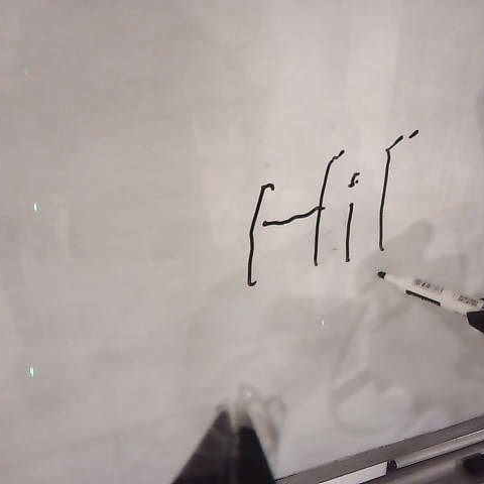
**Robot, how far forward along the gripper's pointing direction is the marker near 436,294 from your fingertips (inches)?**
~8.7 inches

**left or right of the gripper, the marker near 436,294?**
Right

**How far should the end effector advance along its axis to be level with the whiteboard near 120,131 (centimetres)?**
~20.2 centimetres

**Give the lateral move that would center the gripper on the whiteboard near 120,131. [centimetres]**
Left by 8.4 centimetres

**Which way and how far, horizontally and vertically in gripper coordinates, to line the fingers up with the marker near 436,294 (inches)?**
Right by 5.0 inches; down by 4.8 inches

